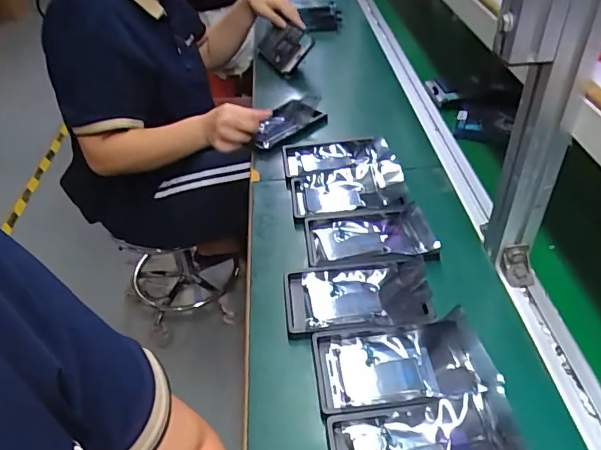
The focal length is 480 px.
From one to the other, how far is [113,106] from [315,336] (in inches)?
22.69

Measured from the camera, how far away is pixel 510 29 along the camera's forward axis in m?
0.41

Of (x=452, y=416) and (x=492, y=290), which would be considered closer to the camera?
(x=452, y=416)

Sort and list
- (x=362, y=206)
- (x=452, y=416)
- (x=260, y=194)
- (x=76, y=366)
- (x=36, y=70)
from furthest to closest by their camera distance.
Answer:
(x=36, y=70), (x=260, y=194), (x=362, y=206), (x=452, y=416), (x=76, y=366)

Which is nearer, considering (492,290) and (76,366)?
(76,366)

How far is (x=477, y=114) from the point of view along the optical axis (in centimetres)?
85.4

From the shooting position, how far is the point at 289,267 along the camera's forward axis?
58.8cm

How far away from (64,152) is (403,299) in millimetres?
2192

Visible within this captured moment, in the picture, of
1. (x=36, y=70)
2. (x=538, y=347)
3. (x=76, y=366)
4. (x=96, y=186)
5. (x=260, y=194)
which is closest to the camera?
(x=76, y=366)

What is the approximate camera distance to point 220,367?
142.7 centimetres

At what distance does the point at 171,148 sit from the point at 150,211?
0.718 feet

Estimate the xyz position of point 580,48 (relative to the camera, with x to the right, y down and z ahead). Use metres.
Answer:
(0.242, -0.153, 0.413)

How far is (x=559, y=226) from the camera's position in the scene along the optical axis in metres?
0.57

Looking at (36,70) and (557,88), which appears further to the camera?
(36,70)

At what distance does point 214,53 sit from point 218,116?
89.1 cm

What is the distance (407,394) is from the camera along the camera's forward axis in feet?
1.48

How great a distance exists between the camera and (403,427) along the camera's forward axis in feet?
1.41

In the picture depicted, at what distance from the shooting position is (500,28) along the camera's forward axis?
0.41 metres

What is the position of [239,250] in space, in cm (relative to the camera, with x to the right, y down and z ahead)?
(-18.4, 7.7, 145.4)

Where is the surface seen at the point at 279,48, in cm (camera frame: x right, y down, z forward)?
(-4.6, -39.2, 106.3)

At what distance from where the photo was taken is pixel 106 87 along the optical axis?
31.93 inches

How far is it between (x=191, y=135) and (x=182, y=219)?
0.28 meters

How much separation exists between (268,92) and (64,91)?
41.9cm
